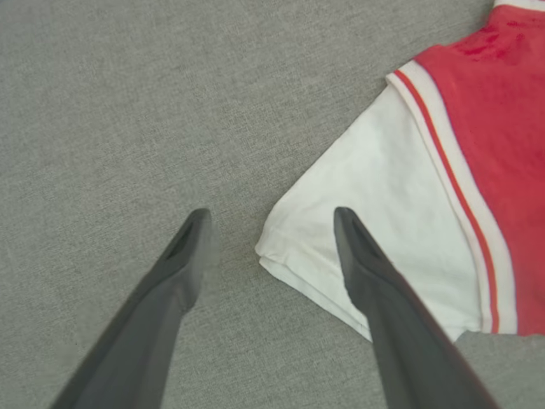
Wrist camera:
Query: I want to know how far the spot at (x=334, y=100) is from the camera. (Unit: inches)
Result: 7.1
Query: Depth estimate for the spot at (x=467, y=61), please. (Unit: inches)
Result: 6.6
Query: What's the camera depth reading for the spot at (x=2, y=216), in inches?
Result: 7.5
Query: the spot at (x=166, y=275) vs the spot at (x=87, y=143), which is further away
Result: spot at (x=87, y=143)
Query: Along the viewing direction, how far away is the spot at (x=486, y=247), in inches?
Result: 6.8
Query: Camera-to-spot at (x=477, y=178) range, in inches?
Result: 6.8
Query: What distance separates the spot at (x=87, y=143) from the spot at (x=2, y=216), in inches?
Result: 3.0
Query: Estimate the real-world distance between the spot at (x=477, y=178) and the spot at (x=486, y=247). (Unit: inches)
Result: 1.5
